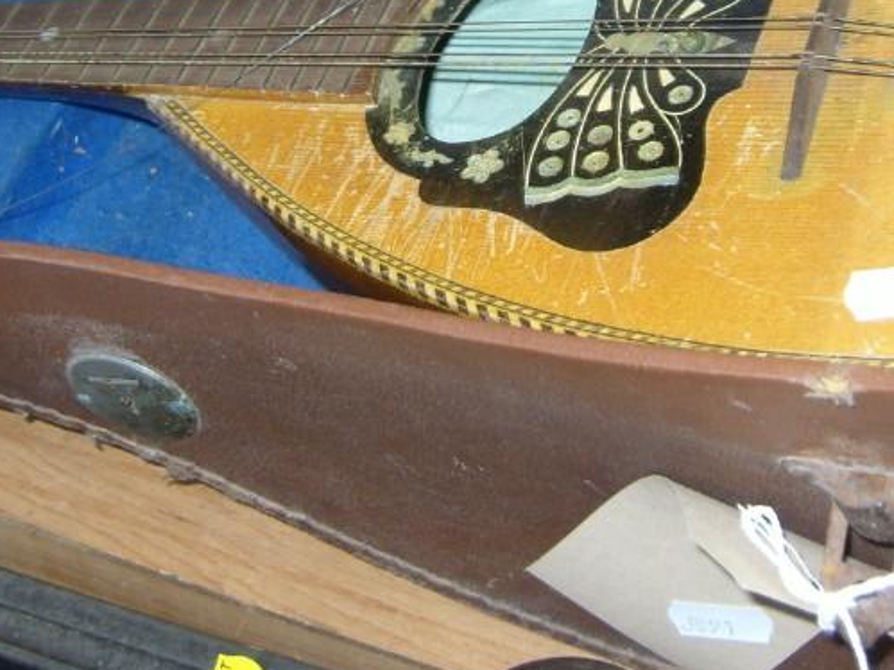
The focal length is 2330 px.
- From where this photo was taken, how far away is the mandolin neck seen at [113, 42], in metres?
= 0.80
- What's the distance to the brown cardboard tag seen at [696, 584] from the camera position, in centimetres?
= 62
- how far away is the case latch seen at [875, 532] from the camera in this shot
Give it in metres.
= 0.57
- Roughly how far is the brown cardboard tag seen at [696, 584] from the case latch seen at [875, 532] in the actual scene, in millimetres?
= 66
